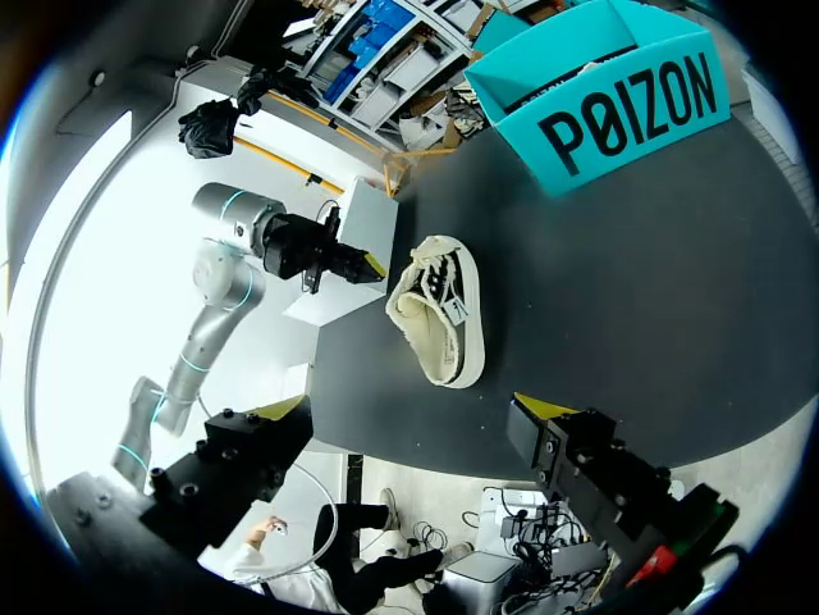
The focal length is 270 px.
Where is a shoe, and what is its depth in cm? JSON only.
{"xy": [442, 308], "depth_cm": 34.4}
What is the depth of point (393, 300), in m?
0.394
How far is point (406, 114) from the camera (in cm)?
213.7
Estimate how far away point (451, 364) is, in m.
0.356
